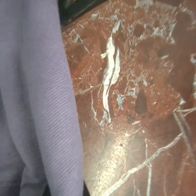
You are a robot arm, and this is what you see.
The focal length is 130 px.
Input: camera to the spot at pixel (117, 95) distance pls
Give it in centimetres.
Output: 16 cm, roughly.
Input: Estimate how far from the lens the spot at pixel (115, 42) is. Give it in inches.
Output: That's 7 in.
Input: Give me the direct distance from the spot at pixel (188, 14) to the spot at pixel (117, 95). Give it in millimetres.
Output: Roughly 161 mm.
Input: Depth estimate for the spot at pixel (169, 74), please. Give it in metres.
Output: 0.19 m, roughly.
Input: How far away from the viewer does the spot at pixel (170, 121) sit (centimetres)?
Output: The spot at pixel (170, 121) sits about 17 cm away.
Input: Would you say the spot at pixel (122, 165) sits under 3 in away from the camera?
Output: No
